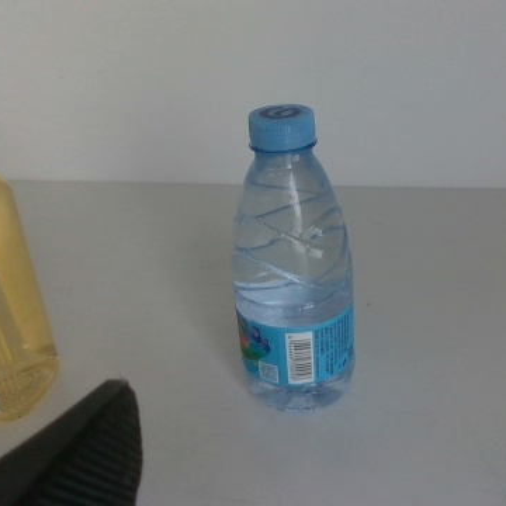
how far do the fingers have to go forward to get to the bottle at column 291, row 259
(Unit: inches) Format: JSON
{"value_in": 7.7}
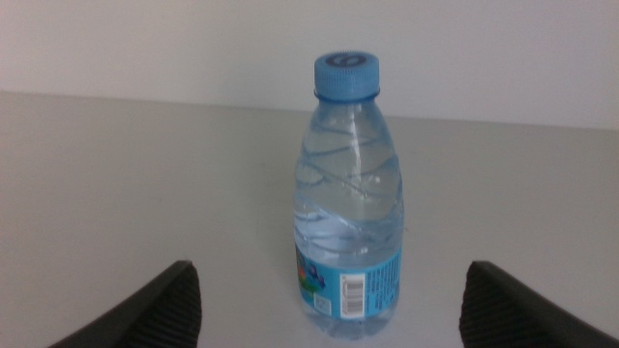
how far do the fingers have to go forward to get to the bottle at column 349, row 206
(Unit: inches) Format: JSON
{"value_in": 4.5}
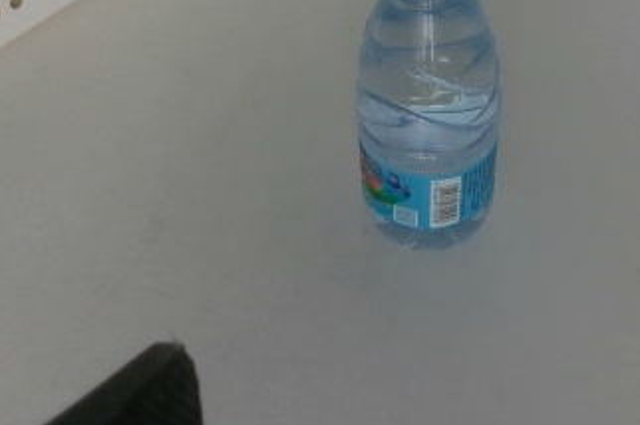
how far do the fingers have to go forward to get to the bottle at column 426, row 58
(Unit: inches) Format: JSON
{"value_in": 9.7}
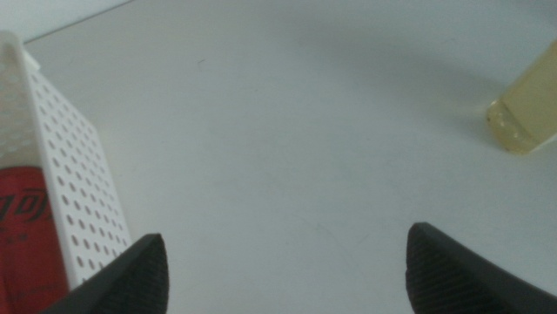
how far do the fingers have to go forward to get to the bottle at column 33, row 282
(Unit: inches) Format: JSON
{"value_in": 6.2}
